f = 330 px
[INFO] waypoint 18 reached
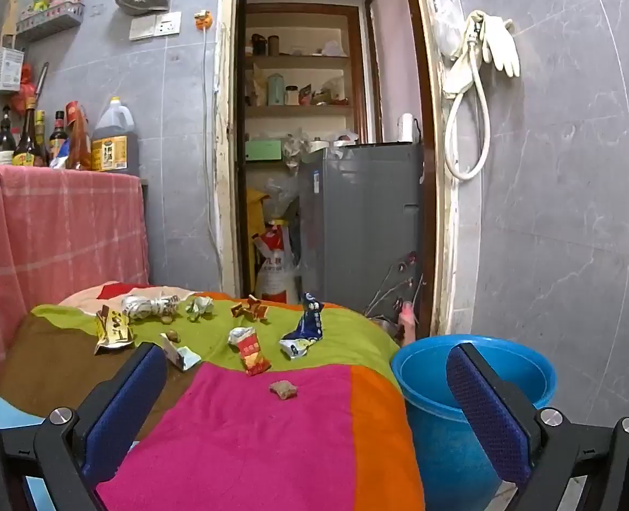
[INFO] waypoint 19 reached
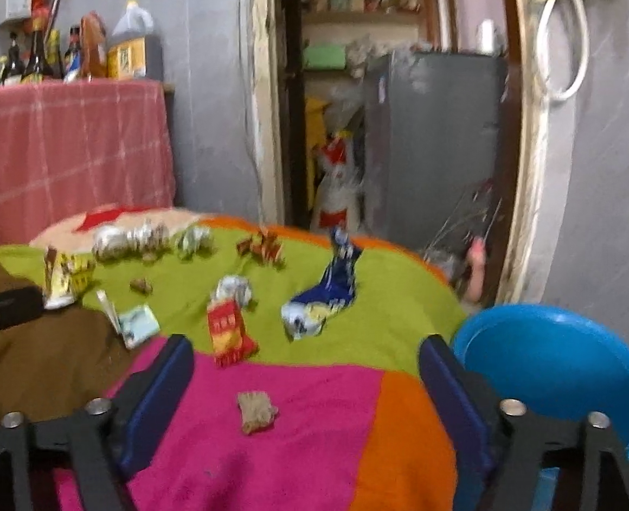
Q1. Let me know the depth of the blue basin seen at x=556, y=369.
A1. Approximately 14.0 inches.

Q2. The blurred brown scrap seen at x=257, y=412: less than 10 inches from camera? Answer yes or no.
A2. Yes.

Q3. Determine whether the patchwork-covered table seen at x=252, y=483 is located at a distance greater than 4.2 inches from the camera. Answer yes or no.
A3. Yes.

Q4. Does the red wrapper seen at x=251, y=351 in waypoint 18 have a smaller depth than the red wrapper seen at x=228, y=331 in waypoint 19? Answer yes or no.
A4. No.

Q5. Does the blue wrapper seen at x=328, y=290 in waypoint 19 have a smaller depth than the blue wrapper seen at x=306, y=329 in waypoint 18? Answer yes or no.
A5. Yes.

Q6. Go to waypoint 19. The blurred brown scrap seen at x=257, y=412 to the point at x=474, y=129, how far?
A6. Approximately 47.1 inches.

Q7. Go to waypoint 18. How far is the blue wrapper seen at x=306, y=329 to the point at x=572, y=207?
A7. Approximately 27.0 inches.

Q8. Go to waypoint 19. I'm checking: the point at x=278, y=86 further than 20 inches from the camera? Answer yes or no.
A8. Yes.

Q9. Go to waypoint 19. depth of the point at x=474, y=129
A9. Approximately 41.2 inches.

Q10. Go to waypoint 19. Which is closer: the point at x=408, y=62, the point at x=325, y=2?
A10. The point at x=408, y=62.

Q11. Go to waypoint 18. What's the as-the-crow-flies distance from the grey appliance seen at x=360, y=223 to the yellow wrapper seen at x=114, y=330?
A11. Approximately 44.6 inches.

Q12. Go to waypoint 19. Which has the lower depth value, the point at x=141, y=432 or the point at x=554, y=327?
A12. The point at x=141, y=432.

